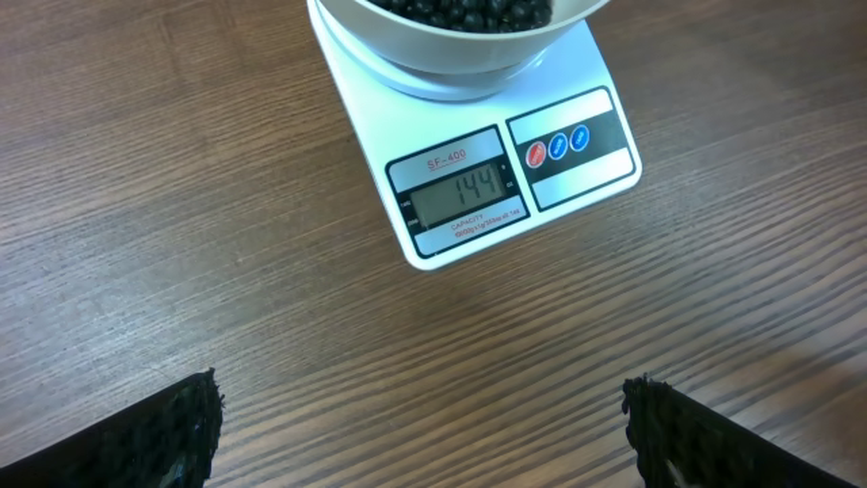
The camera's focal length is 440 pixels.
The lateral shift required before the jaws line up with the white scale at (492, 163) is 0.032 metres to the right.
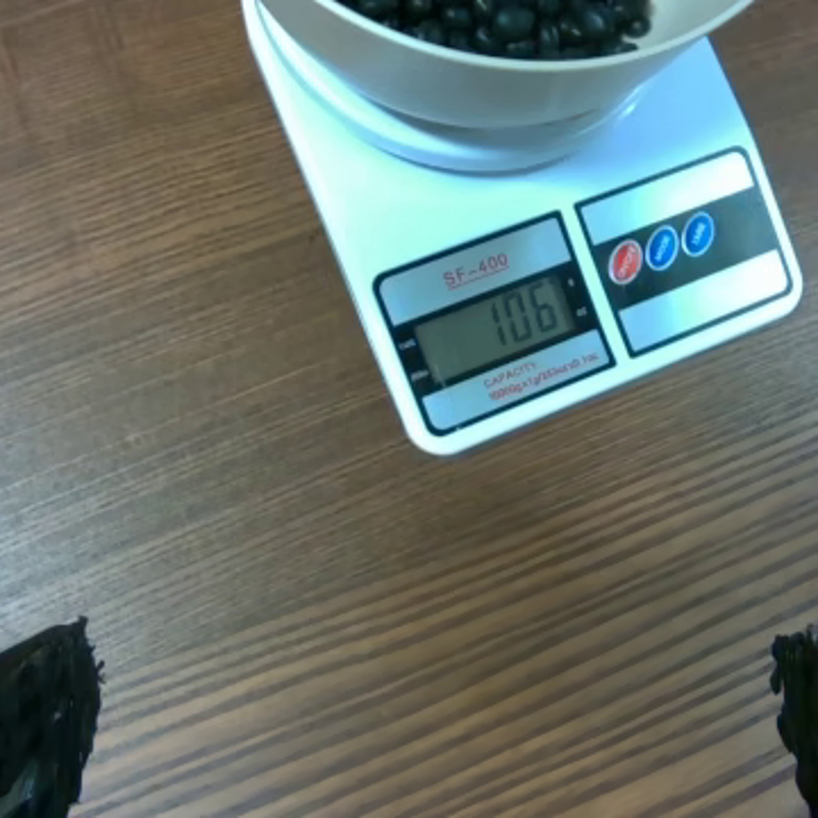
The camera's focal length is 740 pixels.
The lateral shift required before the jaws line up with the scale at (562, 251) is 0.035 metres to the right.
